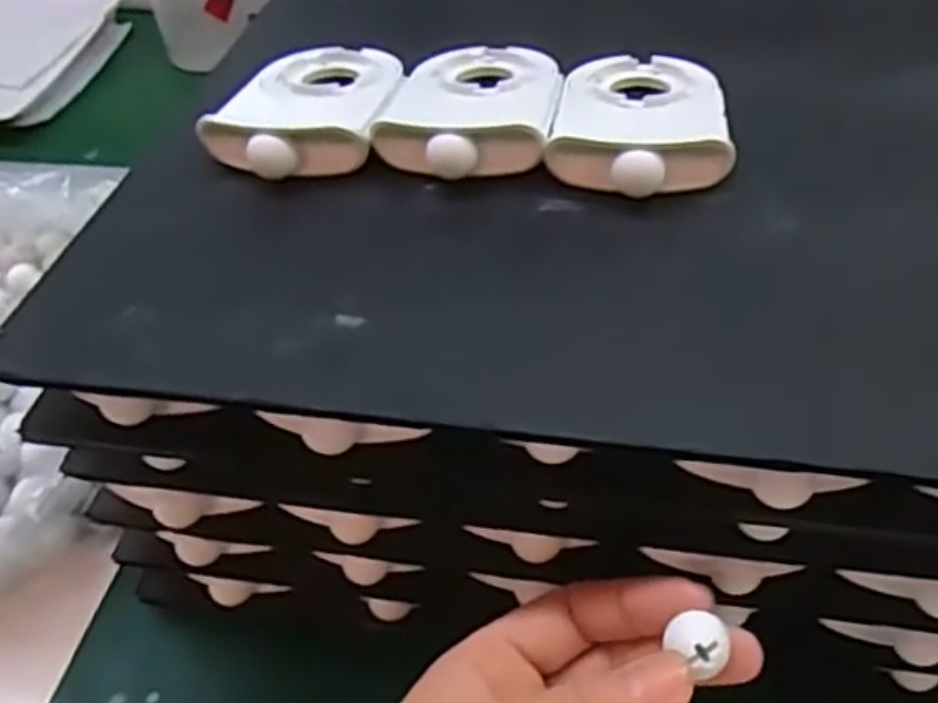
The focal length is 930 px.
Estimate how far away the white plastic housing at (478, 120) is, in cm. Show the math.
Endpoints: (376, 117), (554, 117)
True size ≈ 6.3 cm
Size in the image = 554 − 376 = 178 px
Depth = focal length × true size ÷ size in the image = 930 × 6.3 ÷ 178 = 32.9 cm
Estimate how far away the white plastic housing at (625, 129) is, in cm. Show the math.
Endpoints: (544, 149), (735, 148)
True size ≈ 6.5 cm
Size in the image = √((735 − 544)² + (149 − 148)²) = 191 px
Depth = focal length × true size ÷ size in the image = 930 × 6.5 ÷ 191 = 31.6 cm
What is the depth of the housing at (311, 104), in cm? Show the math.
Endpoints: (198, 119), (382, 108)
True size ≈ 6.6 cm
Size in the image = √((382 − 198)² + (119 − 108)²) = 184 px
Depth = focal length × true size ÷ size in the image = 930 × 6.6 ÷ 184 = 33.4 cm
